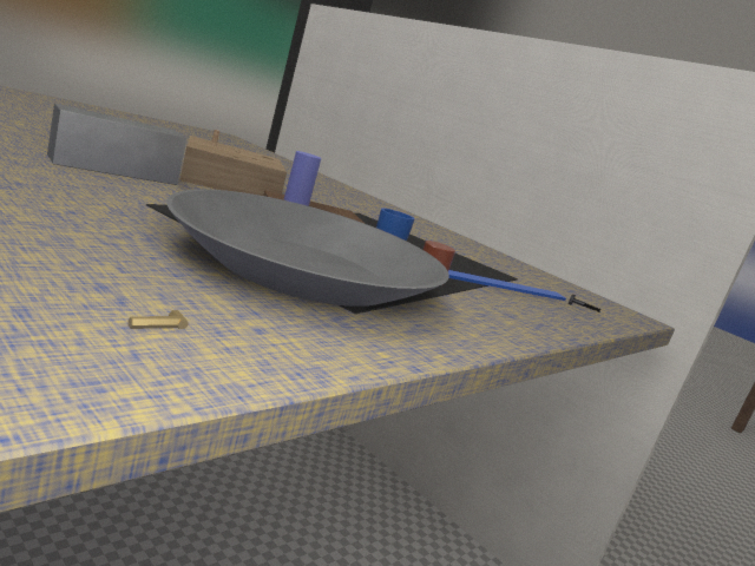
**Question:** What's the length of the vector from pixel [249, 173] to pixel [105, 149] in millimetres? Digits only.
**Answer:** 187

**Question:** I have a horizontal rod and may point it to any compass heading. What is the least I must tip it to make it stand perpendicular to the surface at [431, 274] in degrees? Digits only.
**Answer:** 49

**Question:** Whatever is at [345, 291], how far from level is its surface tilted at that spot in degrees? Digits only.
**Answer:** 38

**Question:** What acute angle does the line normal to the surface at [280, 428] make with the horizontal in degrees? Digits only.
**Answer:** 0

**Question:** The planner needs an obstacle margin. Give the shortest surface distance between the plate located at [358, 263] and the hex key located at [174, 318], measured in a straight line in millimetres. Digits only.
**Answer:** 72

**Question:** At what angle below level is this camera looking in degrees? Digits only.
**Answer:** 15

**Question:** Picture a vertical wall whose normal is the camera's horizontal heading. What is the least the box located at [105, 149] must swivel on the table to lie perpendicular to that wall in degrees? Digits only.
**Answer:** 51

